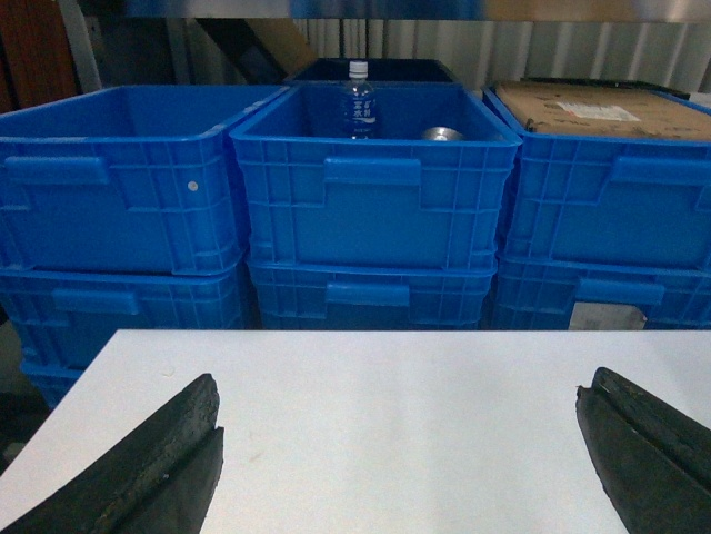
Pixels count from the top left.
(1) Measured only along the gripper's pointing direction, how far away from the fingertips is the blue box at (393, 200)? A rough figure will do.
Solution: Projected onto the approach axis, the distance from the fingertips to the blue box at (393, 200) comes to 0.40 m.
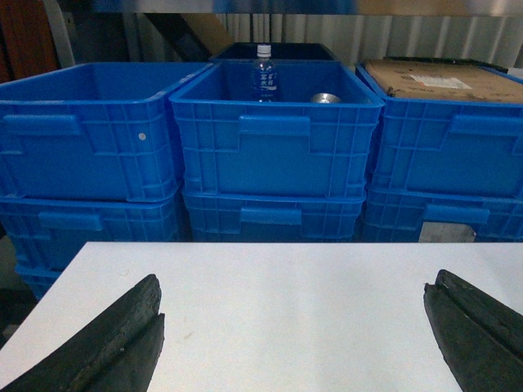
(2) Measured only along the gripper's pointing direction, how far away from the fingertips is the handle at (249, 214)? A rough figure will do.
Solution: Projected onto the approach axis, the distance from the fingertips to the handle at (249, 214) comes to 0.39 m.
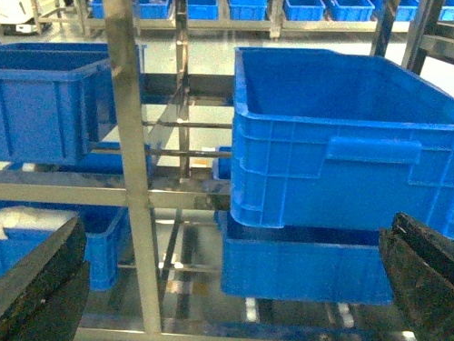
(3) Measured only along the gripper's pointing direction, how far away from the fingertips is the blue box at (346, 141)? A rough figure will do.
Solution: Projected onto the approach axis, the distance from the fingertips to the blue box at (346, 141) comes to 0.28 m.
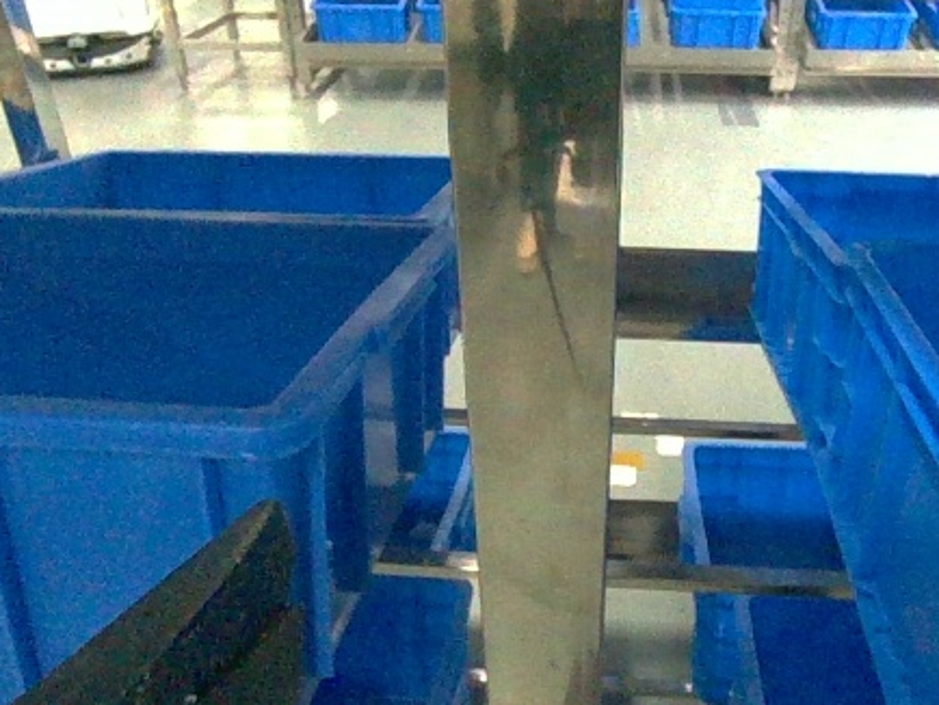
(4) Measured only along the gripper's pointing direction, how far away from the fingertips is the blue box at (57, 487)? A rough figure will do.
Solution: Projected onto the approach axis, the distance from the fingertips to the blue box at (57, 487) comes to 0.20 m.
